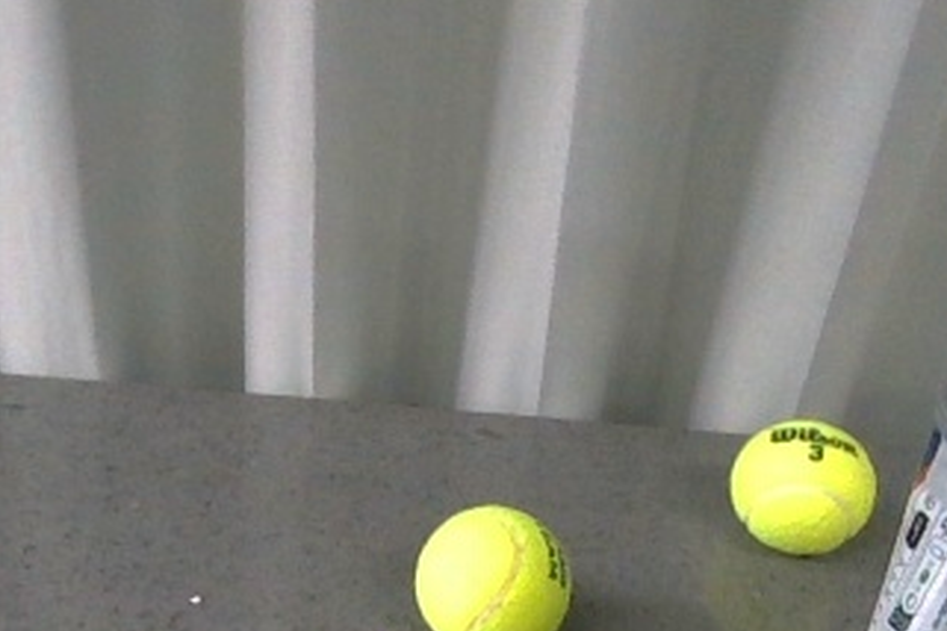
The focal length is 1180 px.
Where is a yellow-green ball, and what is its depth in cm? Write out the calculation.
Pixel: (800, 473)
Endpoints: (754, 437), (852, 535)
Size in pixels = sqrt((852 - 754)^2 + (535 - 437)^2) = 139 px
Physical size ≈ 6.7 cm
Distance from the camera = focal length * physical size / size in pixels = 1180 * 6.7 / 139 = 56.9 cm
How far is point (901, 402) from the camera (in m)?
0.715
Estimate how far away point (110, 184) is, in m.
0.671
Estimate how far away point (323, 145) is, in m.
0.629
